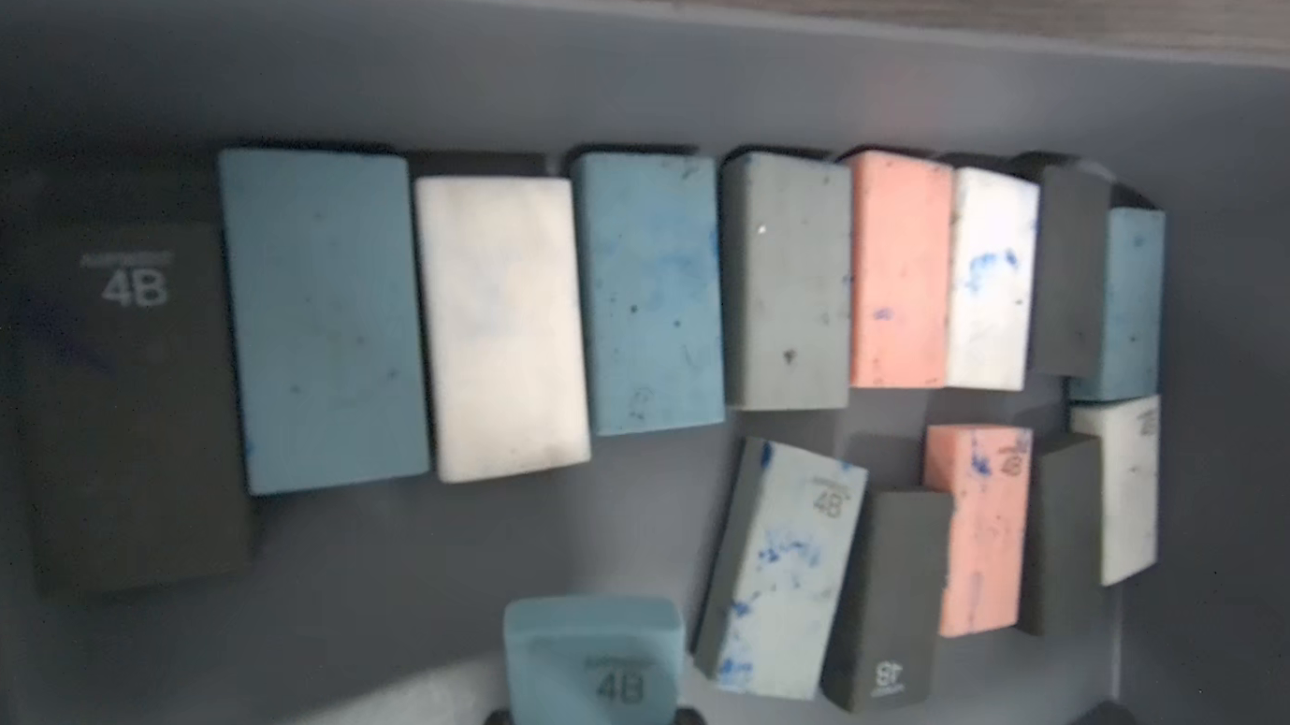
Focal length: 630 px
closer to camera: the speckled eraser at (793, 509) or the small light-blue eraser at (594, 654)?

the small light-blue eraser

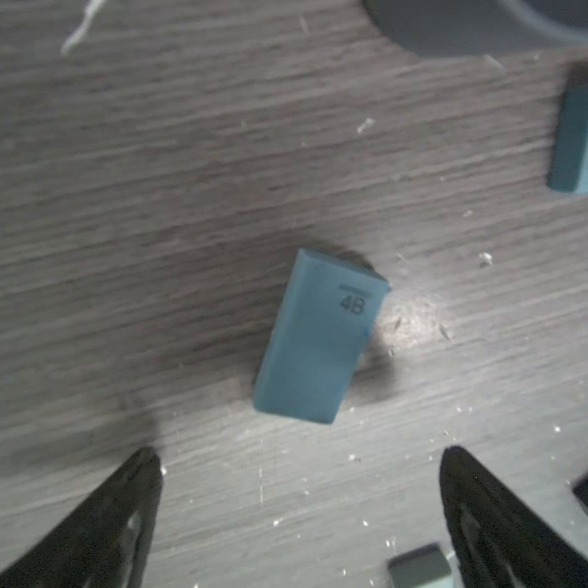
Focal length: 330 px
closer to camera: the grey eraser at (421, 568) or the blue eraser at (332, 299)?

the blue eraser

